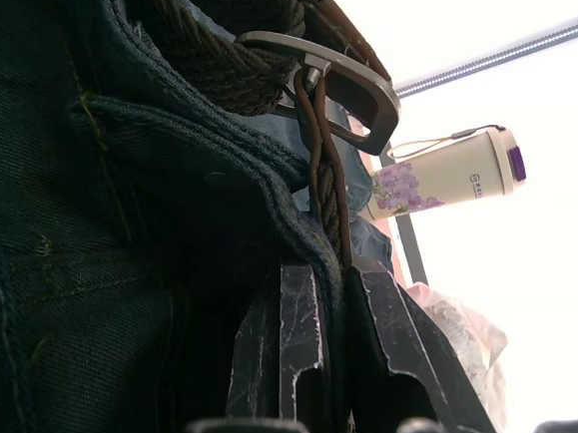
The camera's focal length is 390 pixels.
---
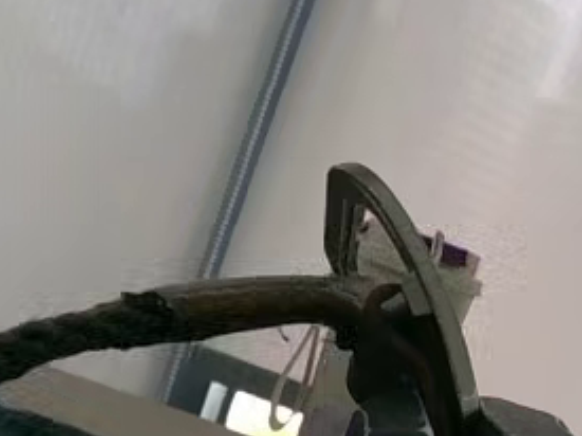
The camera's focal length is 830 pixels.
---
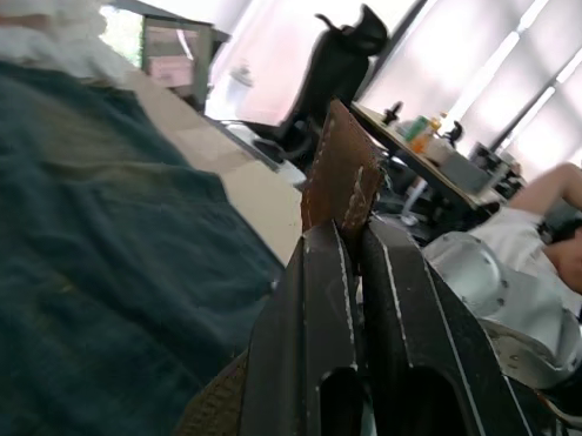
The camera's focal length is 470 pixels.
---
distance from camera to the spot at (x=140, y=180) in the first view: 9.9 centimeters.
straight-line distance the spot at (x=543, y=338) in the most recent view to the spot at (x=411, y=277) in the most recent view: 26.0 centimeters.
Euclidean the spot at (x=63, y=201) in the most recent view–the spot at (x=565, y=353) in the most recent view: 35.3 centimeters.
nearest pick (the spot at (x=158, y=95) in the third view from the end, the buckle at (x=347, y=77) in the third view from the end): The spot at (x=158, y=95) in the third view from the end.
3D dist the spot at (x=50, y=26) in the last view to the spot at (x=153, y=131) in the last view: 15.9 centimeters.
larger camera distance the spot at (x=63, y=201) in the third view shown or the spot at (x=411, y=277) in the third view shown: The spot at (x=63, y=201) in the third view shown.
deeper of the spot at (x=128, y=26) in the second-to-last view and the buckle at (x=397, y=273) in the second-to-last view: The spot at (x=128, y=26) in the second-to-last view.
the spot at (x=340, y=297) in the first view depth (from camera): 7.8 centimeters.
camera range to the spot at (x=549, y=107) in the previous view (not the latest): 85.1 centimeters.
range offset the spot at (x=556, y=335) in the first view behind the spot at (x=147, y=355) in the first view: 66.0 centimeters.
